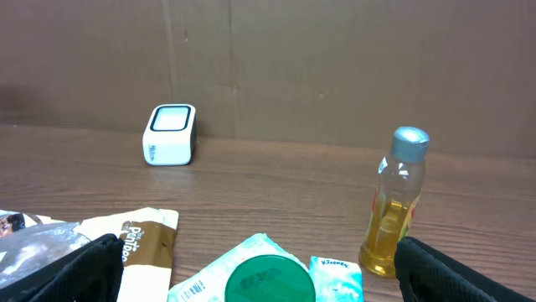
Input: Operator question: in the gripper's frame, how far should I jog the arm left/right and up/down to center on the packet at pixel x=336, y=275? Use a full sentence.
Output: The in-plane displacement from the gripper axis to the packet at pixel x=336, y=275 amounts to 7.0cm to the right and 15.5cm down.
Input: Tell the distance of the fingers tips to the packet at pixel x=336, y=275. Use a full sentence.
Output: From the end effector fingertips to the packet at pixel x=336, y=275 it is 21.0cm.
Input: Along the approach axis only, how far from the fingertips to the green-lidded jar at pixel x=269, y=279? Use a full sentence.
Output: The gripper's remaining advance to be level with the green-lidded jar at pixel x=269, y=279 is 6.3cm.
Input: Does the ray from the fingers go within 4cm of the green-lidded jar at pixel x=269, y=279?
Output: no
